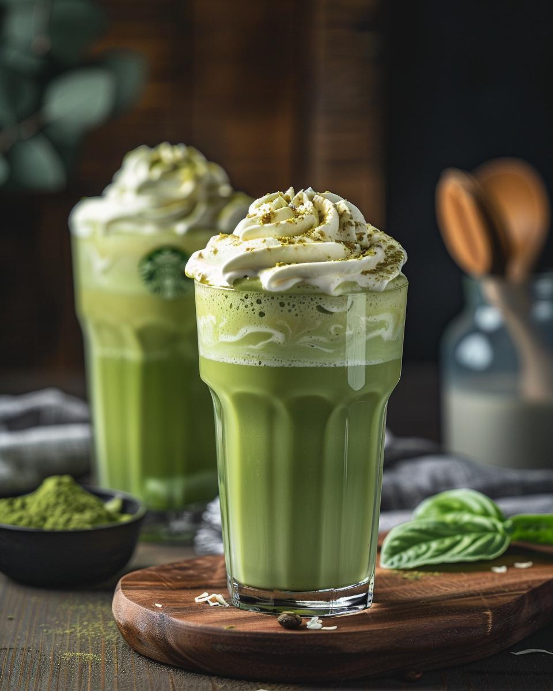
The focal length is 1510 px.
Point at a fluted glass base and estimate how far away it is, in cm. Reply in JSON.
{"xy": [302, 599], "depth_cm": 62.4}
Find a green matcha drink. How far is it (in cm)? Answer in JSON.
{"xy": [300, 397], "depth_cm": 61.3}
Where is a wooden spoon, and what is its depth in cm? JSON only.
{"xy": [470, 224], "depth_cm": 104.2}
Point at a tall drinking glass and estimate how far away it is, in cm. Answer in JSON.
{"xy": [151, 329], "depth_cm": 79.8}
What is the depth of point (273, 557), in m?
0.63
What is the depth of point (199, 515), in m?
0.81
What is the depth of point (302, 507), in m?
0.62
